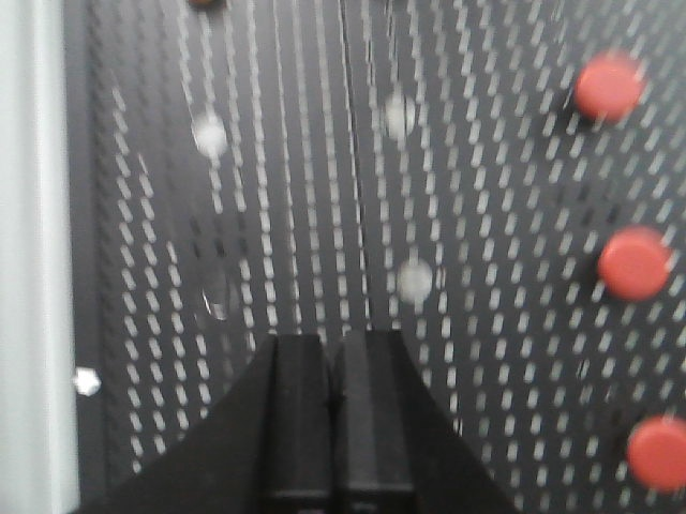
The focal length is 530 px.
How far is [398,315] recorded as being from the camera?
341 millimetres

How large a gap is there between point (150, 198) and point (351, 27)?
0.180 m

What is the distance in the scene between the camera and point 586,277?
332 millimetres

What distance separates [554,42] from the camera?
1.122ft

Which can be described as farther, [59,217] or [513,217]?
[59,217]

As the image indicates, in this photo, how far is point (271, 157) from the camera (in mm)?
360

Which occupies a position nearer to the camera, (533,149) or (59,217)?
(533,149)

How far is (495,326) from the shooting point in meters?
0.335

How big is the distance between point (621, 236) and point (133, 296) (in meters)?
0.320

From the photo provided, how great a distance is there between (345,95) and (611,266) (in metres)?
0.195

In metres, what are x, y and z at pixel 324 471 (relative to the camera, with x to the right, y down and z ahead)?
(-0.001, 0.033, 0.075)

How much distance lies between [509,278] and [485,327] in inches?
1.34

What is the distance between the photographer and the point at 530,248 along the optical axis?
0.336 m

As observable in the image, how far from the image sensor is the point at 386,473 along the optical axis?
7.1 cm

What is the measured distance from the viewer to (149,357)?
0.359 meters

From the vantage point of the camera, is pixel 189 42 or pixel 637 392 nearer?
pixel 637 392

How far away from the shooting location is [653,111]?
33.7 cm

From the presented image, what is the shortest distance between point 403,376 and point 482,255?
258mm

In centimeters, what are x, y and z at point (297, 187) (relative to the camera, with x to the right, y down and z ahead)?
(-2.3, -3.2, 35.7)

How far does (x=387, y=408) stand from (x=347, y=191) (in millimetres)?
273

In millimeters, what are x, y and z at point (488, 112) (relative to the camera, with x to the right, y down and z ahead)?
(101, -79, 345)
